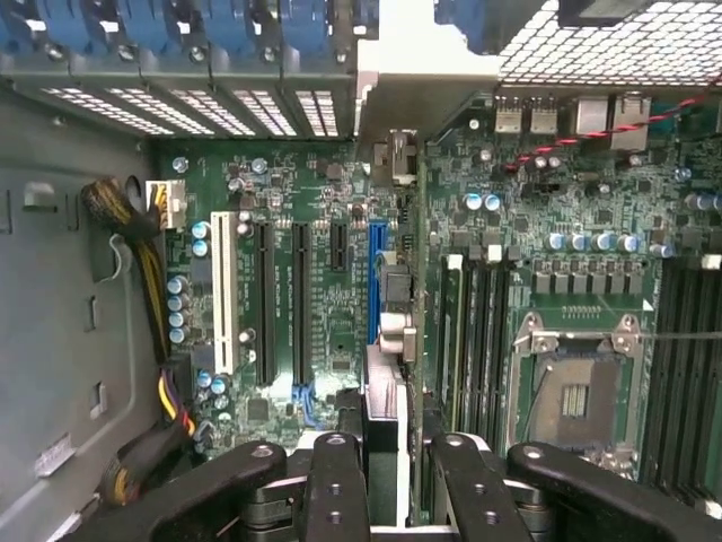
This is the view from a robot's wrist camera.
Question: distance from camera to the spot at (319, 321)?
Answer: 24.7 centimetres.

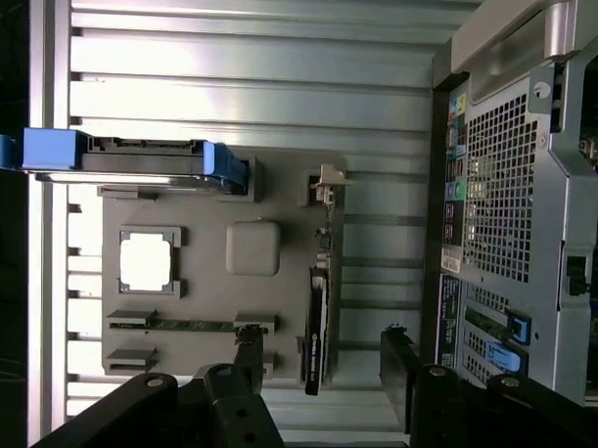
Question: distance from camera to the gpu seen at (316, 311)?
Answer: 27.9 centimetres.

